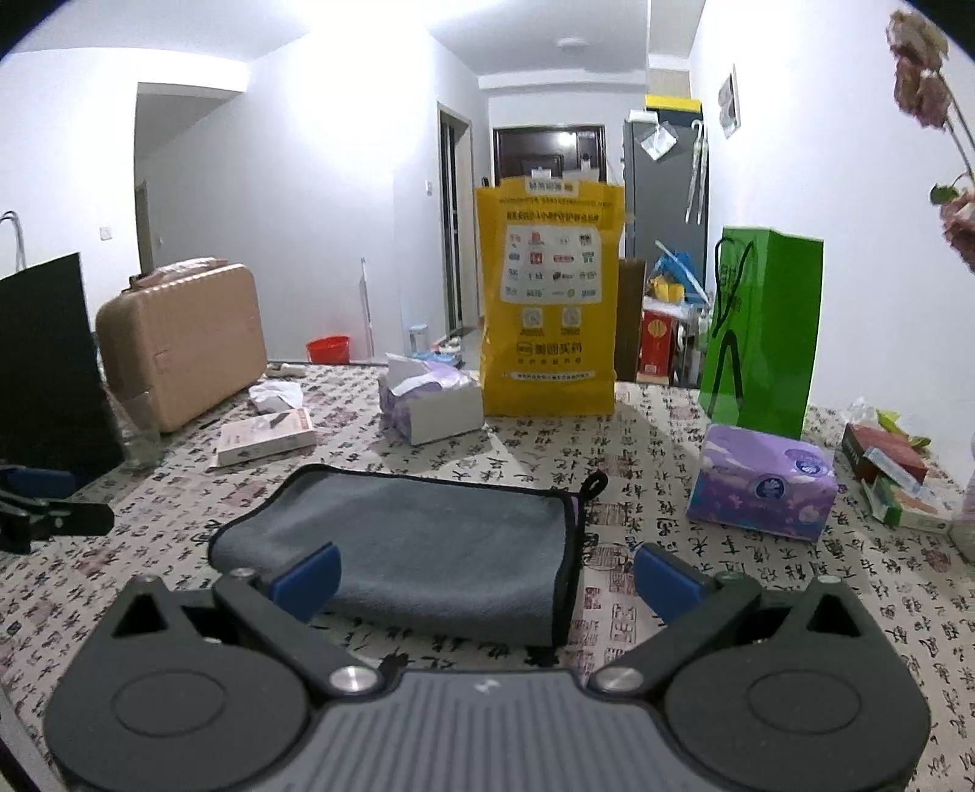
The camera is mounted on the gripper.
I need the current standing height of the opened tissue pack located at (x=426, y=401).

8.4 cm.

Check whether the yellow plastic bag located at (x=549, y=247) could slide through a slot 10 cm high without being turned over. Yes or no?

No.

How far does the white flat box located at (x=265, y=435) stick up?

2.6 cm.

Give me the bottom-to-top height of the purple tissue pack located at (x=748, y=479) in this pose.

7.0 cm.

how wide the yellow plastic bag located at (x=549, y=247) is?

16.4 cm.

